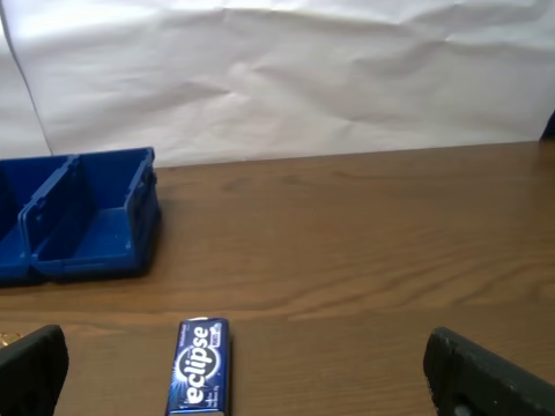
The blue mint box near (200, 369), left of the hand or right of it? Left
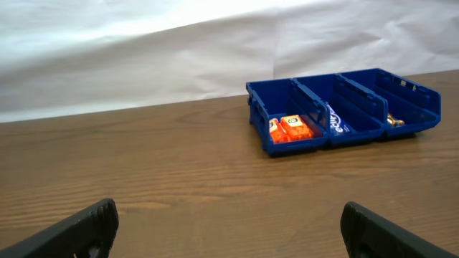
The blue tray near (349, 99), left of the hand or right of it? Right
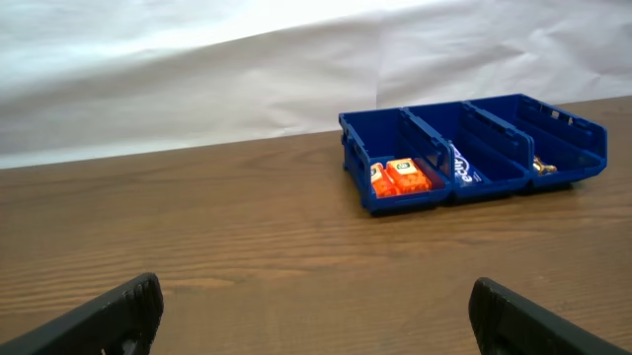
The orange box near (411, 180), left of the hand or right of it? Right
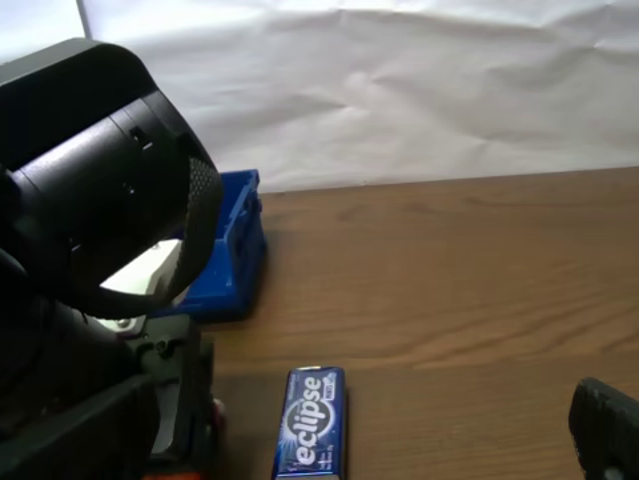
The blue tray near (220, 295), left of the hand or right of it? Left
